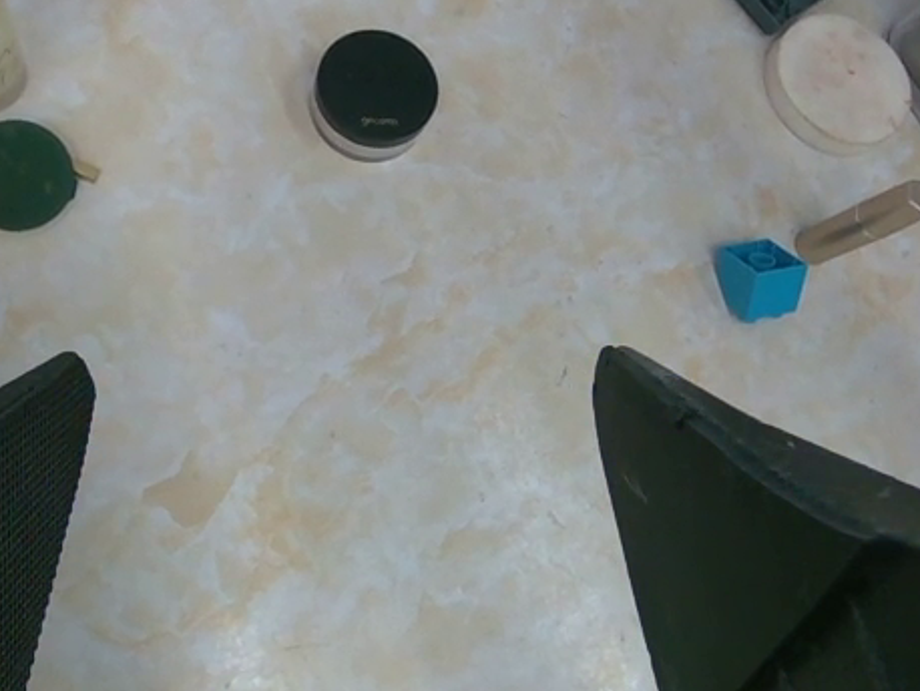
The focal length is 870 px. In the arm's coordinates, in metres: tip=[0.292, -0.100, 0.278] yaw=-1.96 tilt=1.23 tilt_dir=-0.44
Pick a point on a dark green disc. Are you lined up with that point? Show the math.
Dark green disc: pixel (17, 165)
Spot straight below the gripper: (249, 502)
Offset right in the image ≈ -0.116 m
Offset up in the image ≈ 0.149 m
Image right, in the arm's axes = (cos(yaw), sin(yaw)) = (cos(-1.96), sin(-1.96)) = (-0.379, -0.925)
Image up, in the arm's axes = (-sin(yaw), cos(yaw)) = (0.925, -0.379)
Move = offset right × image right + offset up × image up = -0.116 × (-0.379, -0.925) + 0.149 × (0.925, -0.379) = (0.182, 0.051) m
Goal = tip + move = (0.292, -0.100) + (0.182, 0.051) = (0.474, -0.049) m
Length of the move = √(0.182² + 0.051²) = 0.189 m
Lined up (within 0.02 m)? 0.189 ≥ 0.02, so no
